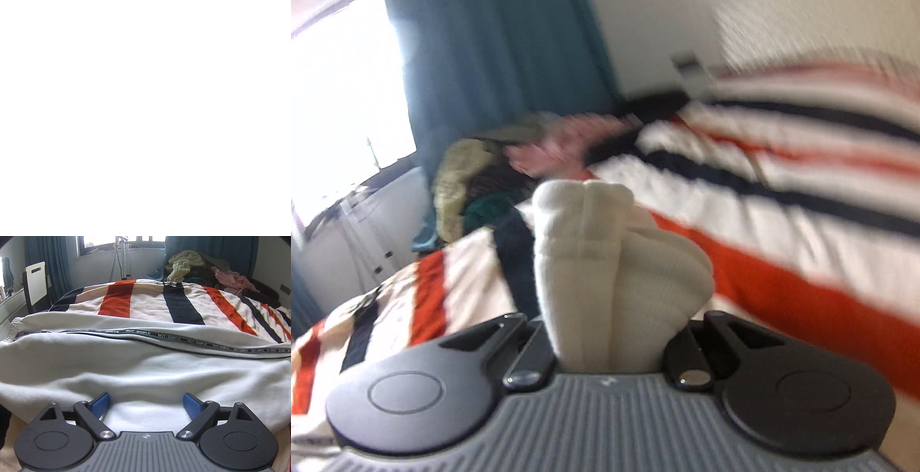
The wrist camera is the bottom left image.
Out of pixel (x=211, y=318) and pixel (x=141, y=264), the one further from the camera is pixel (x=141, y=264).
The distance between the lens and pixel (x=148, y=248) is 119.6 centimeters.
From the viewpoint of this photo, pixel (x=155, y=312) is 38.4 centimeters away.
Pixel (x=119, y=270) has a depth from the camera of 131.2 centimeters.
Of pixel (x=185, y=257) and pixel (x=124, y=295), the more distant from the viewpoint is pixel (x=185, y=257).
